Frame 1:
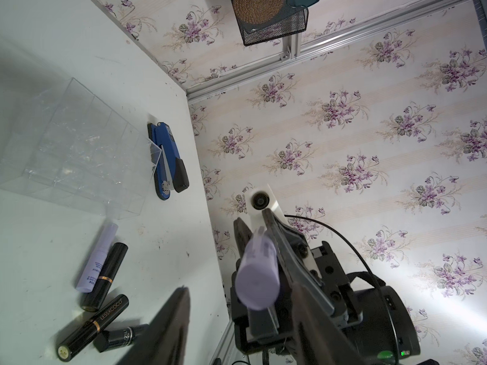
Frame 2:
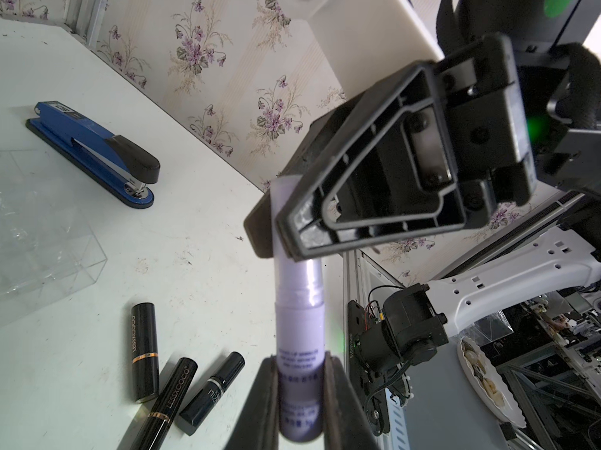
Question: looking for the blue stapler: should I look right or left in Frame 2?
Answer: left

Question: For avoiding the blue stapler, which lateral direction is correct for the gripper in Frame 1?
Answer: right

